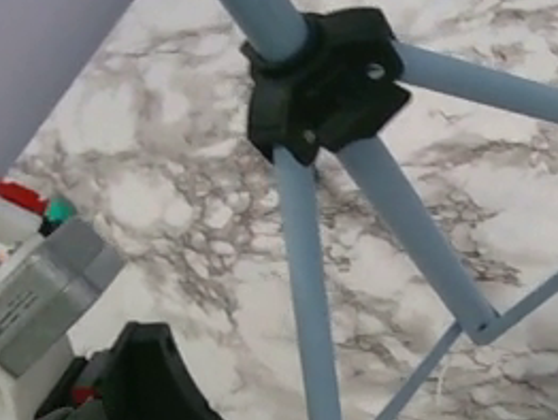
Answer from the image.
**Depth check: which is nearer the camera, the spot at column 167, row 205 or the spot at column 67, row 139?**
the spot at column 167, row 205

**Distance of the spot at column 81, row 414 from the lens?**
14.1 centimeters

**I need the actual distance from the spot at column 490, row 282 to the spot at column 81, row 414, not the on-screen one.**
39.4 centimeters

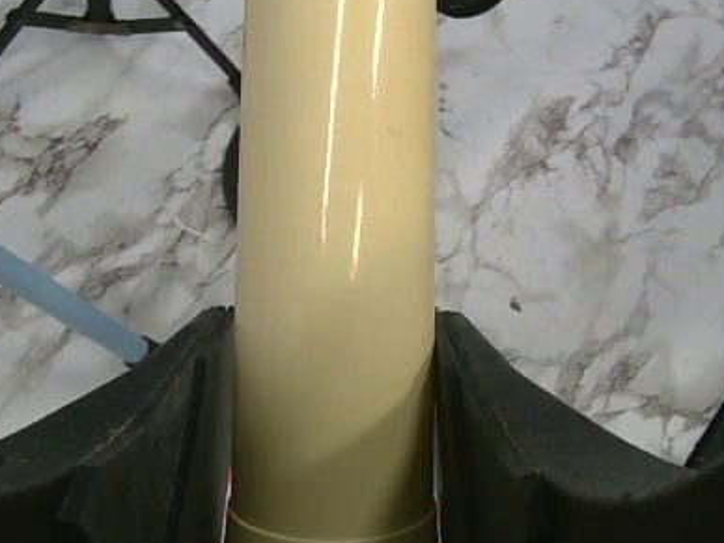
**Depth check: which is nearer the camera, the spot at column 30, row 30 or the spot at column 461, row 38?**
the spot at column 30, row 30

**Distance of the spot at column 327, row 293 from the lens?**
10.9 centimeters

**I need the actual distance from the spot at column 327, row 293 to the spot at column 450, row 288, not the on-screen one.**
33.6 centimeters

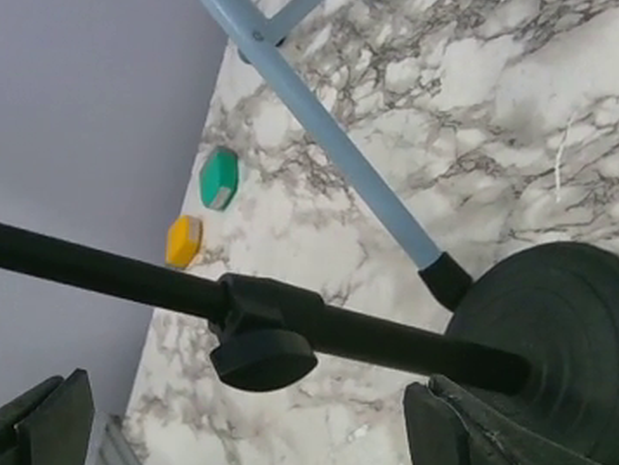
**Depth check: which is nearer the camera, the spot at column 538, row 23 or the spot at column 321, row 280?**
the spot at column 538, row 23

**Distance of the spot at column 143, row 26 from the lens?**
78.6 centimeters

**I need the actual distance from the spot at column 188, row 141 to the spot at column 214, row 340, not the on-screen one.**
31.2 centimeters

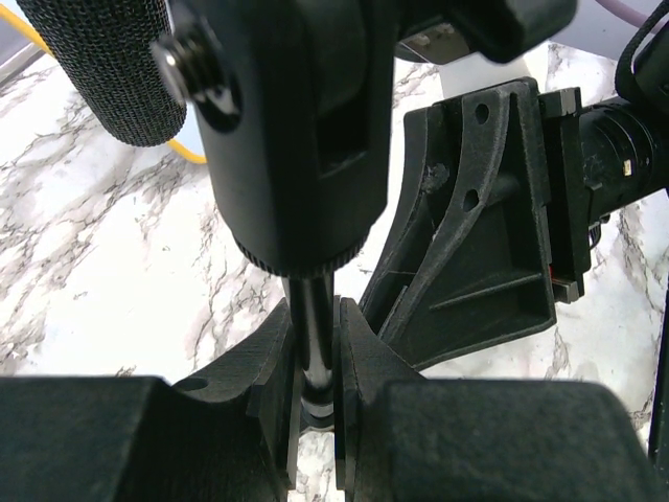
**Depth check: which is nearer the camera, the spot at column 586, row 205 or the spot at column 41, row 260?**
the spot at column 586, row 205

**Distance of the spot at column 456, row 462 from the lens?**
3.0 centimeters

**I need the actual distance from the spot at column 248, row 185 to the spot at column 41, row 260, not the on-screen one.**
38.2 centimeters

